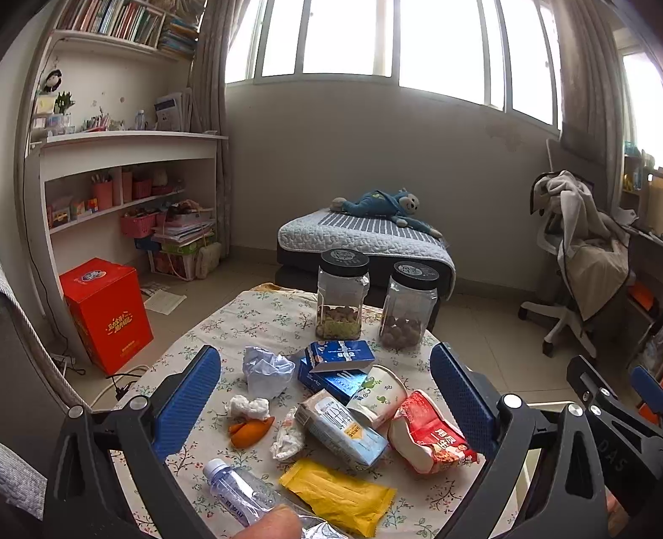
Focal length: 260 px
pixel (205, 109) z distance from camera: 109cm
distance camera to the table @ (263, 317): 56cm
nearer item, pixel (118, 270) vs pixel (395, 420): pixel (395, 420)
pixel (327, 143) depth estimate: 122cm
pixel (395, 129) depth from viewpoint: 114cm
